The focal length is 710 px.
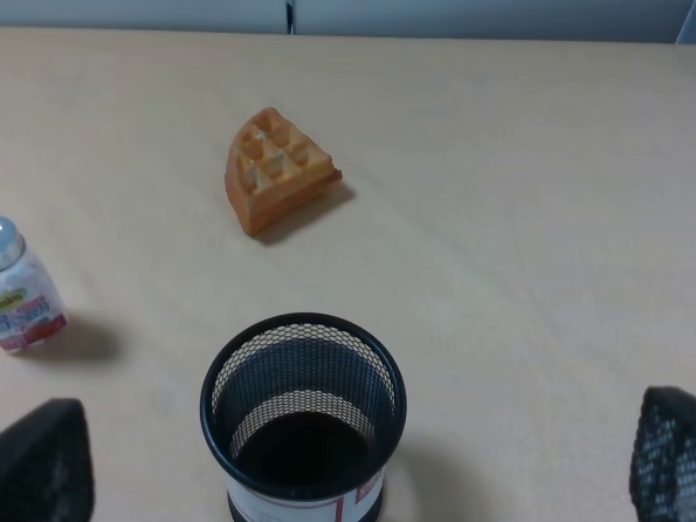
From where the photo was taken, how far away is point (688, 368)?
0.451 m

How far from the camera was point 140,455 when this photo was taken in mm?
393

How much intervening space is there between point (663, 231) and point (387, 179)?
8.12 inches

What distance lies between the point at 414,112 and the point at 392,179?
0.086 meters

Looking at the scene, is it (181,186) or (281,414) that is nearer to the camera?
(281,414)

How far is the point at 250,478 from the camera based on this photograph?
29.6 cm

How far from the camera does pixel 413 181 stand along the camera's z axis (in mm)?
549

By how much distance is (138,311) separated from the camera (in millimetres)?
456

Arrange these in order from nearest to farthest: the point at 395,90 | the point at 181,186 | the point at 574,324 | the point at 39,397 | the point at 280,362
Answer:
the point at 280,362, the point at 39,397, the point at 574,324, the point at 181,186, the point at 395,90

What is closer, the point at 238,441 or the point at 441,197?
the point at 238,441

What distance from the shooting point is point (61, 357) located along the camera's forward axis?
431 millimetres

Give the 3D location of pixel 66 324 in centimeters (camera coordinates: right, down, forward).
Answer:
(-17.6, 4.0, 44.6)

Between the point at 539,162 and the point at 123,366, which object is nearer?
the point at 123,366

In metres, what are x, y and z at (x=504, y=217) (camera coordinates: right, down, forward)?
(0.116, -0.033, 0.530)

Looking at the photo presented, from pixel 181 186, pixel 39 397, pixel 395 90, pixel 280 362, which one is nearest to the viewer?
pixel 280 362

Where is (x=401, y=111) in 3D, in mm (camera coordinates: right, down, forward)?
(46, -127, 605)

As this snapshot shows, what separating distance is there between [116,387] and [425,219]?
243 mm

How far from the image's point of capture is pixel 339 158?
1.845 feet

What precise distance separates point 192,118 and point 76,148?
0.303ft

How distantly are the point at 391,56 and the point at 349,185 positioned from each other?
0.176 metres

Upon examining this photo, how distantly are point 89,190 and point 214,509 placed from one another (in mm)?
263

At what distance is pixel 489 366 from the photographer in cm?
44.4

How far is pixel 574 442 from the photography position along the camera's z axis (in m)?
0.413
